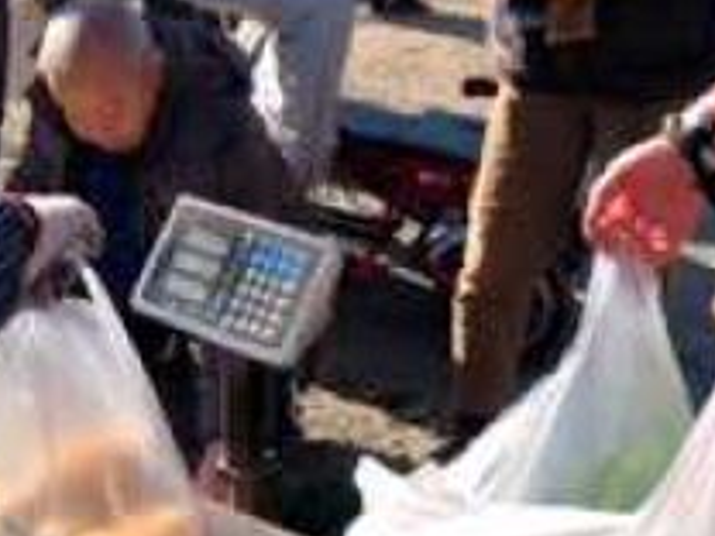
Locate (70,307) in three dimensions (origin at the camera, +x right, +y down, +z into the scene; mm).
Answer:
(-348, 47, 2231)

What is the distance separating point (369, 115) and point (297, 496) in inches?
81.7

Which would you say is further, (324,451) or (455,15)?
(455,15)

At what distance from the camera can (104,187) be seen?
3.38 meters

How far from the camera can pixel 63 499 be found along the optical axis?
7.44 ft

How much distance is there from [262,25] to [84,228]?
312cm

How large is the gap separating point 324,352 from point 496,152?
4.41 feet

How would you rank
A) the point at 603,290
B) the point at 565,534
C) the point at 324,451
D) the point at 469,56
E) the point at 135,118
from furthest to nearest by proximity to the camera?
the point at 469,56 → the point at 324,451 → the point at 135,118 → the point at 603,290 → the point at 565,534

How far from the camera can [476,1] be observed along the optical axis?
1043 cm

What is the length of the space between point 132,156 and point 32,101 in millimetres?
292

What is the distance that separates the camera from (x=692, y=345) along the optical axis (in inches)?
195

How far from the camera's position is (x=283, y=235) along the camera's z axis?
2.38 m

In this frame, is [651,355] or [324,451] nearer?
[651,355]

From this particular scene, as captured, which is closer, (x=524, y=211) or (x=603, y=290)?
(x=603, y=290)

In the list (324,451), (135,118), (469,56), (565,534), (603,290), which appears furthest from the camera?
(469,56)

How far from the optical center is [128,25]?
3249mm

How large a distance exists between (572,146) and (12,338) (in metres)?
1.56

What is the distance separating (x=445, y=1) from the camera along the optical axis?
10359mm

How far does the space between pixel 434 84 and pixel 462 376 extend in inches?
184

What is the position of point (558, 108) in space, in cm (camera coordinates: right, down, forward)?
(38, -30, 346)

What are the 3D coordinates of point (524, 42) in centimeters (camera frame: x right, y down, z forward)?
(32, -43, 344)

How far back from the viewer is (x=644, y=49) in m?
3.42

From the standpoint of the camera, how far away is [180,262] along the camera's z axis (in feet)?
7.97
